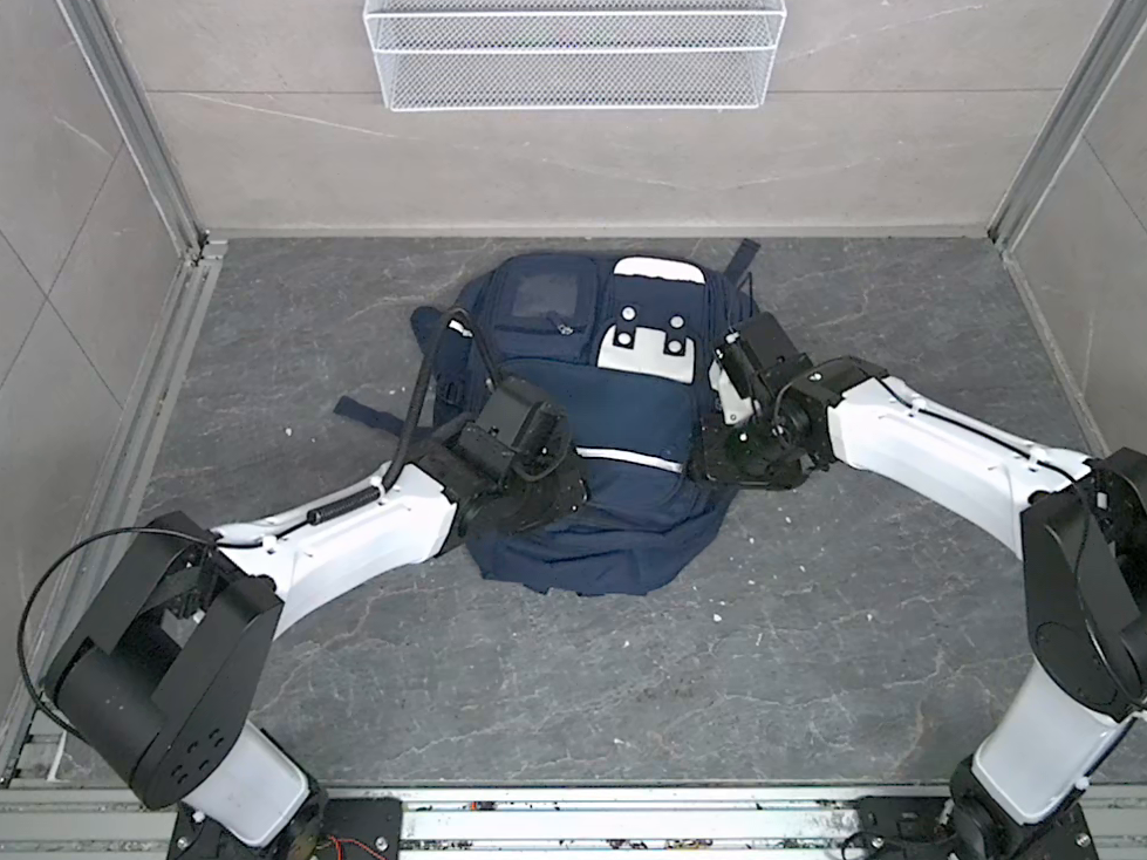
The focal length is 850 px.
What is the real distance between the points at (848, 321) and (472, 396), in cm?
51.4
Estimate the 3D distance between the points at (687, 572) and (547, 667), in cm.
17.6
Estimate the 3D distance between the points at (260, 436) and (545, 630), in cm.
41.4
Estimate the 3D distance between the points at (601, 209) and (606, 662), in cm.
63.1
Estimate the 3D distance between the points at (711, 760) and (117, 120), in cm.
100.0
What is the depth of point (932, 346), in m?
1.11
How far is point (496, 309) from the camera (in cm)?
105.5
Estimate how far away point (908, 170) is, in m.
1.19
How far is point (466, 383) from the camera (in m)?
1.01
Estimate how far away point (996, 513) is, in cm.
53.2
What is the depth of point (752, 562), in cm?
92.1
